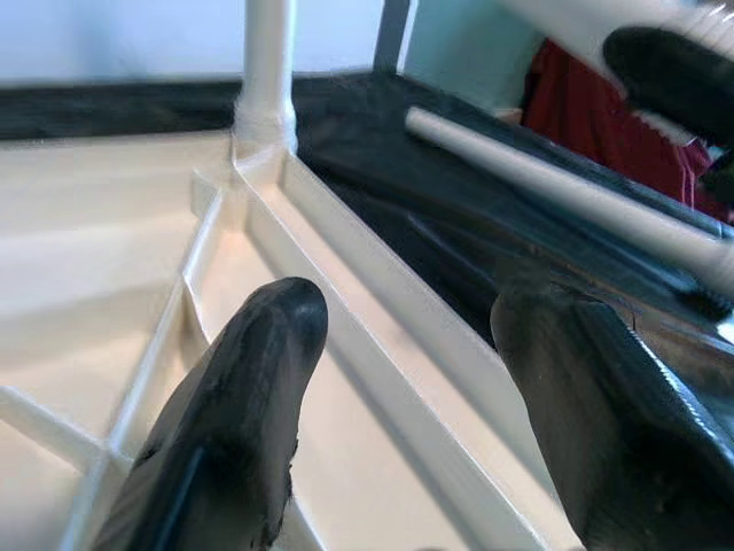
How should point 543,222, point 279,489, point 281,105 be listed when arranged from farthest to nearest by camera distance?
point 543,222, point 281,105, point 279,489

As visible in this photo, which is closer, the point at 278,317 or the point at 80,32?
the point at 278,317

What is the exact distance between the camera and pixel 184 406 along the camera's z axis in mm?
61

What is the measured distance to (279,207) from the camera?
1.146 ft

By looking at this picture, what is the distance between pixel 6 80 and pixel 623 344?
526 mm

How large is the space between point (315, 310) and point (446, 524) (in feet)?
0.455

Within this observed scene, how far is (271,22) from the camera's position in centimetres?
30.0

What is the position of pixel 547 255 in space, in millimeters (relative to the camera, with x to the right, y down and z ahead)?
(168, -18, 445)

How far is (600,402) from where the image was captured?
6.3cm

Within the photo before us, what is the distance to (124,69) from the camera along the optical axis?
1.547 ft

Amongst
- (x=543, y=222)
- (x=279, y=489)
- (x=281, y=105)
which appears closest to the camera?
(x=279, y=489)

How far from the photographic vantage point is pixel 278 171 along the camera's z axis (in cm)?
34.8

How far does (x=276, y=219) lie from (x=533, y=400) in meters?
0.248

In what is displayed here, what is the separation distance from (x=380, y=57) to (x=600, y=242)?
51.8cm

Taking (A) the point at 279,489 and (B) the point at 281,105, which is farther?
(B) the point at 281,105

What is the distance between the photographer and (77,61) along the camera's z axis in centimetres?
43.9

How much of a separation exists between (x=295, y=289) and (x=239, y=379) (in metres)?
0.031

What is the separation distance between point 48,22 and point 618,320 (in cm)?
52.4

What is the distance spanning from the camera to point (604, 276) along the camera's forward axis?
1.436ft

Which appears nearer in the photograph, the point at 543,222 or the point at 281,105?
the point at 281,105

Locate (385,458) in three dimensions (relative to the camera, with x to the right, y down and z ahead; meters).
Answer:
(0.006, 0.082, 0.207)

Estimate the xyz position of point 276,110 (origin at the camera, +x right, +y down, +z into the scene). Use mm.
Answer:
(-66, -114, 324)

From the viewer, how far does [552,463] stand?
7.7 cm
